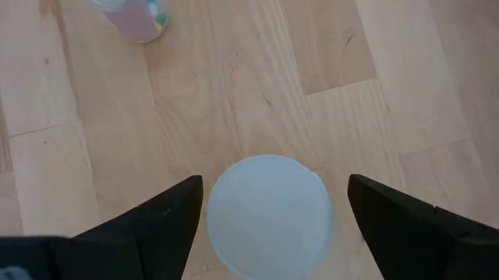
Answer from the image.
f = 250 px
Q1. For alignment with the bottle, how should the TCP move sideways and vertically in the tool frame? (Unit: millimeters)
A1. 71 left / 71 up

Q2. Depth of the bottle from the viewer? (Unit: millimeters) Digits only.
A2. 133

